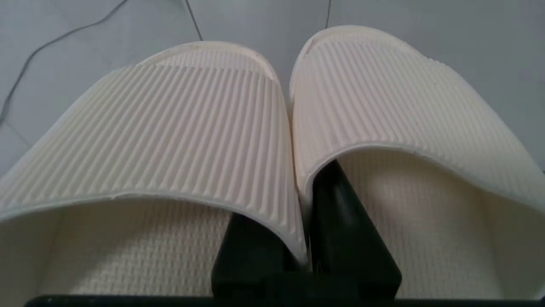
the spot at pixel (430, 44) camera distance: 40.3 centimeters
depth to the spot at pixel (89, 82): 90.2 centimeters
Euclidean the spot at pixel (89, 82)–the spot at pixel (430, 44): 96.2 centimeters
